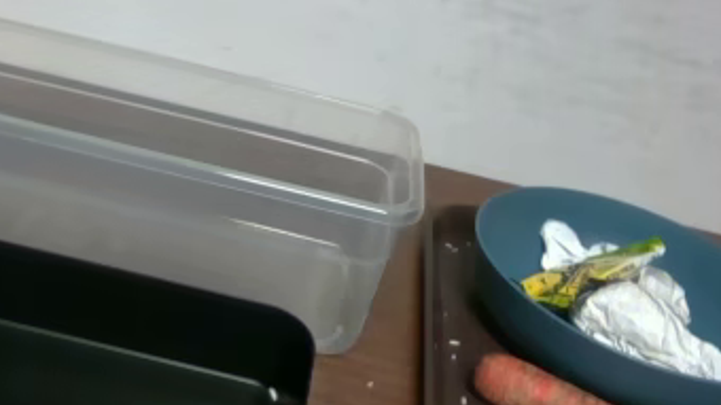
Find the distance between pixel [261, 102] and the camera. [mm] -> 424 mm
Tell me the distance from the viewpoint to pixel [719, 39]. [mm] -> 576 mm
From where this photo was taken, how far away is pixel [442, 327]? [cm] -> 40.9 cm
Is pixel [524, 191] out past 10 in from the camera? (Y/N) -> Y
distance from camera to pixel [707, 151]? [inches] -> 24.4 in
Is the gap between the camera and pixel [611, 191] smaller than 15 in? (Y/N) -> N
